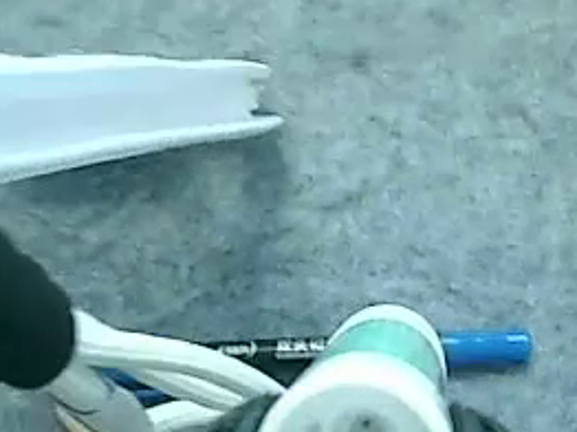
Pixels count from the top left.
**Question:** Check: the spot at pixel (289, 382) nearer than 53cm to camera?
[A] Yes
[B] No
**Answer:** [A]

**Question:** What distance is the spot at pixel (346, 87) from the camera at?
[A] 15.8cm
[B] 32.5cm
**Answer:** [B]

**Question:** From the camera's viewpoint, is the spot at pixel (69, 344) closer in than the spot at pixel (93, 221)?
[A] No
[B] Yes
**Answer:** [B]

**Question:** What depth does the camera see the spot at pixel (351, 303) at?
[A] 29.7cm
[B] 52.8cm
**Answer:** [A]

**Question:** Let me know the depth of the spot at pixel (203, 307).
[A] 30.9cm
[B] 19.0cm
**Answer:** [A]

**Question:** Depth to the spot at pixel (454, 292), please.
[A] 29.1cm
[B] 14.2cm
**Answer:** [A]

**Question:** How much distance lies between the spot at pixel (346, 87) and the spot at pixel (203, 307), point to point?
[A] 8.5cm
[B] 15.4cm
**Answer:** [A]

